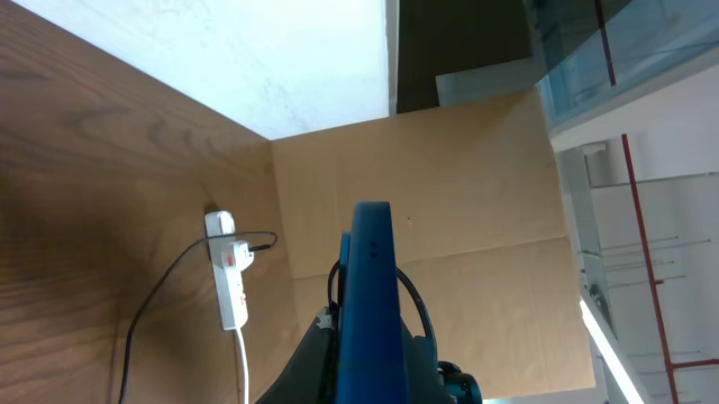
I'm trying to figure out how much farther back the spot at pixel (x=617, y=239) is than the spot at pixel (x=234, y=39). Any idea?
approx. 2.433 meters
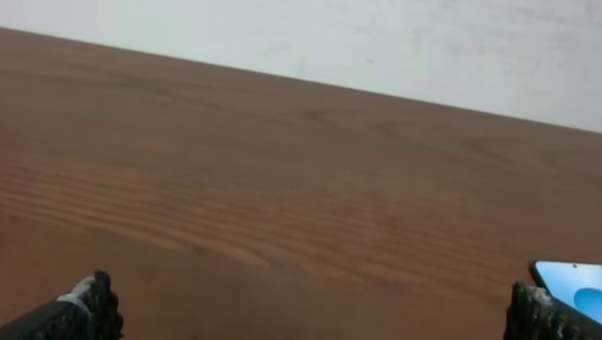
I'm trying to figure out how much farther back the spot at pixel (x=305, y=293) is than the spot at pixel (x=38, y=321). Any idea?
approx. 0.227 meters
